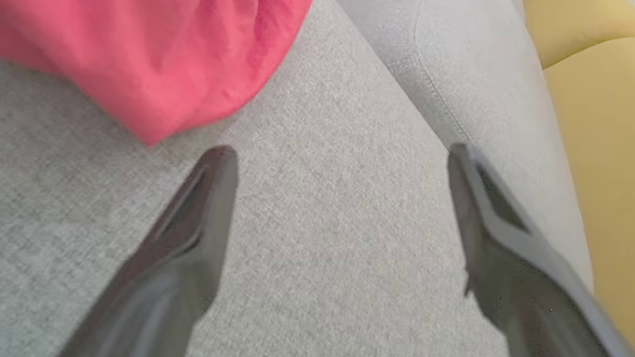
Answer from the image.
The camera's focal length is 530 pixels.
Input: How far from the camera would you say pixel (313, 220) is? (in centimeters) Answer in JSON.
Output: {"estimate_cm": 23.3}
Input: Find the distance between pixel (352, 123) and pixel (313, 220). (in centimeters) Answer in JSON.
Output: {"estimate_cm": 8.6}
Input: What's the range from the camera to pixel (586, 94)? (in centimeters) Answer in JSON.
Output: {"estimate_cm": 139.4}
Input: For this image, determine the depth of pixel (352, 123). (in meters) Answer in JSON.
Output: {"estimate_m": 0.299}
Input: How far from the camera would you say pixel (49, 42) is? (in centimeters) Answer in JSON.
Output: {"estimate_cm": 11.8}
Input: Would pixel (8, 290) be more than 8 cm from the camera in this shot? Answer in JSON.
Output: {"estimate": true}
